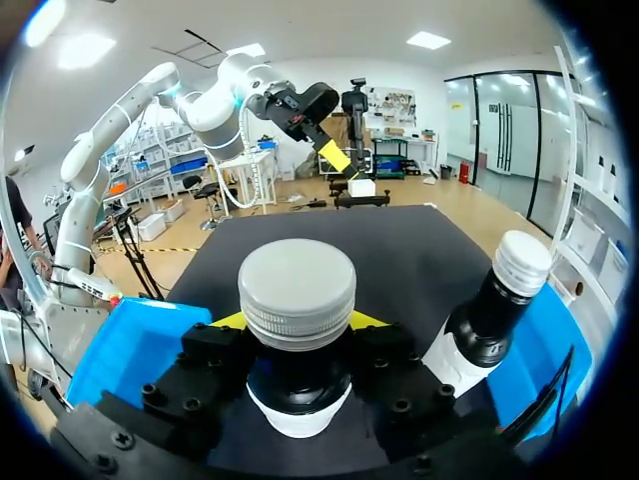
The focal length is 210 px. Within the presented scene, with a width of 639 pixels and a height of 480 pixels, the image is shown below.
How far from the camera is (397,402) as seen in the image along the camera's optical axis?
45 millimetres

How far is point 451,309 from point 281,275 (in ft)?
1.045

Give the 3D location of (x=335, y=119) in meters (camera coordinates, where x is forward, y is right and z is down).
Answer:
(3.426, 0.511, -2.086)

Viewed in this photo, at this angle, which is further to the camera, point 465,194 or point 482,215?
point 465,194

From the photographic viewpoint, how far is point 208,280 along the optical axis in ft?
1.232

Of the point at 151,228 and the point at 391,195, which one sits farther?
the point at 391,195

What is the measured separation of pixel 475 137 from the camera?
110.09 inches

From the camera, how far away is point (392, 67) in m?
3.048

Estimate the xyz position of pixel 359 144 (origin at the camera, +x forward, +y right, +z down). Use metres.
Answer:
(2.223, 0.596, -1.028)

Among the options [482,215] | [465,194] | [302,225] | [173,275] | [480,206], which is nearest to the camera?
[302,225]

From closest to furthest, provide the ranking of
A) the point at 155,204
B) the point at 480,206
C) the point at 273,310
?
1. the point at 273,310
2. the point at 480,206
3. the point at 155,204

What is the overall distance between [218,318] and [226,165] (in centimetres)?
198.6

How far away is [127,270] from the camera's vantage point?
5.442 ft

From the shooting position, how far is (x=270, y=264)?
0.270ft

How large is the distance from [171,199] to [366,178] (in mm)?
2973

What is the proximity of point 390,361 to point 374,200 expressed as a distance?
2474 mm

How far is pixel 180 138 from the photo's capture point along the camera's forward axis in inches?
134.00

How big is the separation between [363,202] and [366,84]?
2.807 metres

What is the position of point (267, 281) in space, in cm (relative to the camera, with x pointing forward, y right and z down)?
(7.6, -1.5, 1.7)

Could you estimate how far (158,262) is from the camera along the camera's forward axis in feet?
5.815

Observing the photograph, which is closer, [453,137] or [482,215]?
[482,215]

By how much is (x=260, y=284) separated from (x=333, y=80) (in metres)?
4.444

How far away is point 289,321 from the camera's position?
0.067m
